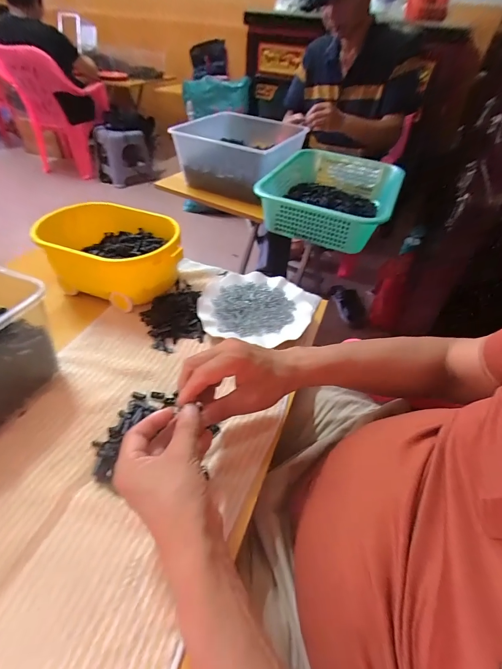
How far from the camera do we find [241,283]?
0.596 m

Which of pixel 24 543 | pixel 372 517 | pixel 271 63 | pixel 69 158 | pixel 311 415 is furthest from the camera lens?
pixel 69 158

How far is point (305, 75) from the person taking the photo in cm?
130.2

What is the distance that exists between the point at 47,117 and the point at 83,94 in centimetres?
33.2

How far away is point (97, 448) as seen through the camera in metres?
0.379

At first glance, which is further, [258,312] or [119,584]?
[258,312]

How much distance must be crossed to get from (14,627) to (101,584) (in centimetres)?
6.8

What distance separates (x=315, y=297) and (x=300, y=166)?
0.555 metres

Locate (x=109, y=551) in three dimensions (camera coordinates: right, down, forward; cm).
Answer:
(-13.5, 20.8, 31.4)

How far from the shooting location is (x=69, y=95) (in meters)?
1.867

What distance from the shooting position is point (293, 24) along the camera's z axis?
4.919 feet

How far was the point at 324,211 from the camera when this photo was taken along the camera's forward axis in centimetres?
67.8

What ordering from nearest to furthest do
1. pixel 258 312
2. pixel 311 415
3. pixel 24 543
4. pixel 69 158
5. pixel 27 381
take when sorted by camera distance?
pixel 24 543 < pixel 27 381 < pixel 311 415 < pixel 258 312 < pixel 69 158

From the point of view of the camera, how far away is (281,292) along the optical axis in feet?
1.936

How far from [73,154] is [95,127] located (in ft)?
0.937

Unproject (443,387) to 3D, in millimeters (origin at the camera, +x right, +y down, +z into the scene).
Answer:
(228, 62, 391)

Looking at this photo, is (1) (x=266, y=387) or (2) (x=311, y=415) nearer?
(1) (x=266, y=387)

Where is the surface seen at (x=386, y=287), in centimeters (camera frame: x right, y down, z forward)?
(51.7, -18.0, 125.6)

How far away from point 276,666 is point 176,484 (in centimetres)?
14.0

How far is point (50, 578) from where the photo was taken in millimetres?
297

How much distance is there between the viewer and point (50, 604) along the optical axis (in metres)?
0.284

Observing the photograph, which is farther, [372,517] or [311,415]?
[311,415]

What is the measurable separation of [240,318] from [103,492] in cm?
30.0
